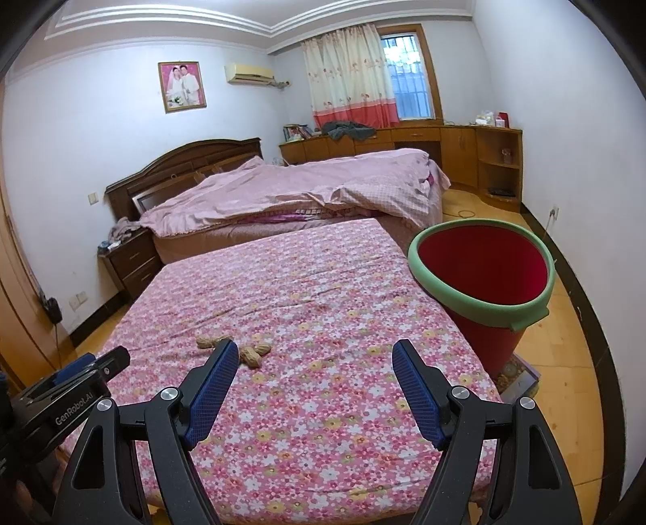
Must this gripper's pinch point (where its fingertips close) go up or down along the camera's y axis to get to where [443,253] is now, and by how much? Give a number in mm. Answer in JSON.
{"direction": "up", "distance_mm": 80}

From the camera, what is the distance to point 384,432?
0.17m

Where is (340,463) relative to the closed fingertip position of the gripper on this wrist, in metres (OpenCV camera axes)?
(0.017, 0.105, 0.021)

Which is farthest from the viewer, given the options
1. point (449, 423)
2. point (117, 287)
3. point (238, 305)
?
point (117, 287)

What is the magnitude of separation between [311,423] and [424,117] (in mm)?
3755

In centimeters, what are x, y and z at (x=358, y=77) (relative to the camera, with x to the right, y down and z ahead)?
(56.1, -271.4, 258.4)

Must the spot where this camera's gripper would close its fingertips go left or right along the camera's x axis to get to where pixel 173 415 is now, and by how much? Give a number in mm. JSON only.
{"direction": "left", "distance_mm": 48}

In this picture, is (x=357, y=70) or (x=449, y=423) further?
(x=357, y=70)

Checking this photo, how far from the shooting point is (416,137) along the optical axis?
2525 millimetres

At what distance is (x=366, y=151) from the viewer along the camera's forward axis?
9.463ft

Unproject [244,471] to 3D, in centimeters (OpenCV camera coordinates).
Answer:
(-5.8, 15.8, 15.0)

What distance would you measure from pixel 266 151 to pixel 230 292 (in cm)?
334.2

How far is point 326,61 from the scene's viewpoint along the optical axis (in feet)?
8.49

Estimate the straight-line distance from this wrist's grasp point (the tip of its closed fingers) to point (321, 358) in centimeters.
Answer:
12.9

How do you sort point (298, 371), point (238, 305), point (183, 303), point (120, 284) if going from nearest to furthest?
point (298, 371) < point (238, 305) < point (183, 303) < point (120, 284)

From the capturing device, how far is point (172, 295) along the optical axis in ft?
1.46

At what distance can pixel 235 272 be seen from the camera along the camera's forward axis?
467 millimetres

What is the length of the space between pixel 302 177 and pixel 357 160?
0.57 metres

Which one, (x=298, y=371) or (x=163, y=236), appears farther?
(x=163, y=236)

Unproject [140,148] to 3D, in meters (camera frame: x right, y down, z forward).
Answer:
(-1.615, -1.164, 1.631)

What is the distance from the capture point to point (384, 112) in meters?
2.72

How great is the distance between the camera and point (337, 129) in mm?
2932

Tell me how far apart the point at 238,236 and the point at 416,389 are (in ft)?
3.85

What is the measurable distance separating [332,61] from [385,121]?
3.994 feet

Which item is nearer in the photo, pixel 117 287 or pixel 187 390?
pixel 187 390

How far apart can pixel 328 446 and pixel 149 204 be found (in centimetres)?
230.3

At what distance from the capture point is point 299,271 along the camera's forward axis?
0.42 meters
